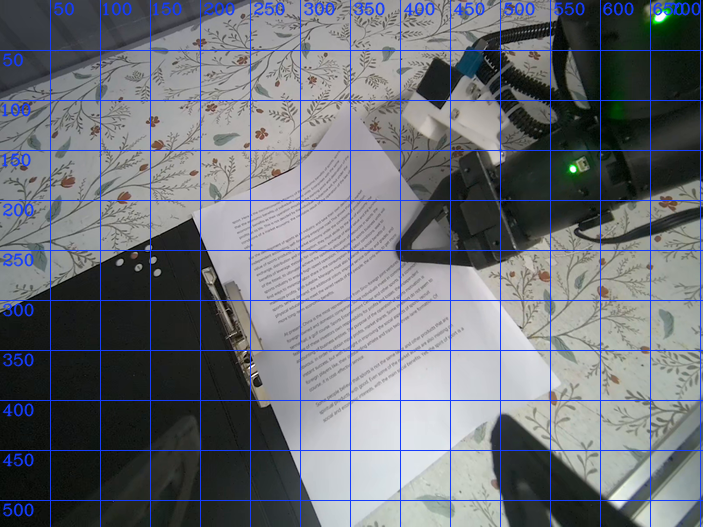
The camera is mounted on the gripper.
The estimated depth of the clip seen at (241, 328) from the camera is 0.26 m.
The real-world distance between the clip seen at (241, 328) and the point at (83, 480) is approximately 0.16 m.
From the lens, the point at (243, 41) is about 0.43 m away.
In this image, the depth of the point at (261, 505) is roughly 0.23 m.
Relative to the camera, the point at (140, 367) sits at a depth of 0.26 m.
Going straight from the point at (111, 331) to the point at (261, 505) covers 0.20 m.
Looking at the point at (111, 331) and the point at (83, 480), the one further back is the point at (111, 331).
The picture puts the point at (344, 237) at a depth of 0.31 m.
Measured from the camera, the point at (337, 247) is 0.31 m away.
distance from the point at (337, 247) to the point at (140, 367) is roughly 0.21 m
